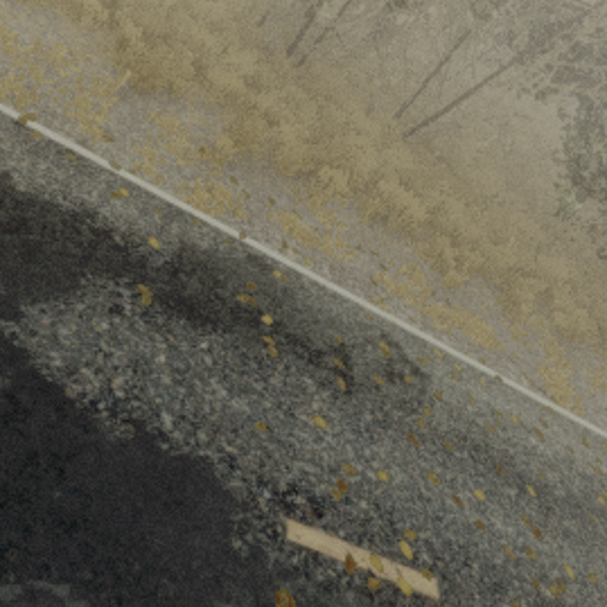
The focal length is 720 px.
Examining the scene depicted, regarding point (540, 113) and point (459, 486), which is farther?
point (540, 113)

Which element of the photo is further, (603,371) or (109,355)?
(603,371)

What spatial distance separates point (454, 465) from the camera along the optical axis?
7.69m

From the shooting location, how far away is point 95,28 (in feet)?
31.9

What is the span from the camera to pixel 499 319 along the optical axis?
11.6m

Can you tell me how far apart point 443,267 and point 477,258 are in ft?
2.13

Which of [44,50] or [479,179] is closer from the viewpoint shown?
[44,50]

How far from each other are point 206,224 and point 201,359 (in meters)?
2.18

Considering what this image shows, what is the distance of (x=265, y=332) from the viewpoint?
7237 mm

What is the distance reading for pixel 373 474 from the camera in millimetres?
6771

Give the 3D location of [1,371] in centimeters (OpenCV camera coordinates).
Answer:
(-211, 45, 499)

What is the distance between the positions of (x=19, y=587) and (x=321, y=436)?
3.08 meters

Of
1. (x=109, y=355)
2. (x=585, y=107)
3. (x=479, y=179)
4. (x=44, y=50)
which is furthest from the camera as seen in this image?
(x=585, y=107)

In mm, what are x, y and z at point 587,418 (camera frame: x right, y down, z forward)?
(4136, 1616, 11060)

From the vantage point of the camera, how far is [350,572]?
19.0 feet

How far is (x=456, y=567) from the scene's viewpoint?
21.8 ft

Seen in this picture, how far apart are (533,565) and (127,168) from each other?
588 cm

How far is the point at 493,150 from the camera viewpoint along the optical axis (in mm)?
17659

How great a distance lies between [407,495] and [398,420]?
929mm

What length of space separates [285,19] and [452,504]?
1053 cm

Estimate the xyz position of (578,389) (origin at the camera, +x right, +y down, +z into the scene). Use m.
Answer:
(4.26, 1.26, 11.70)

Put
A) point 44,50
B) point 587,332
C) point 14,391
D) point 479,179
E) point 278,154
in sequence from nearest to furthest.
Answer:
1. point 14,391
2. point 44,50
3. point 278,154
4. point 587,332
5. point 479,179

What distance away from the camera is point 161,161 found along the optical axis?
8.55 meters
